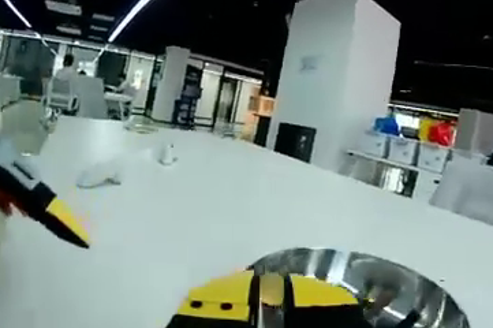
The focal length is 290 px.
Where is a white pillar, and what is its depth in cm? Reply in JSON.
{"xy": [343, 38], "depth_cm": 295.5}
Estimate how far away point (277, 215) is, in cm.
63.3
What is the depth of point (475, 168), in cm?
108.0
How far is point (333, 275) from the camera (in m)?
0.263
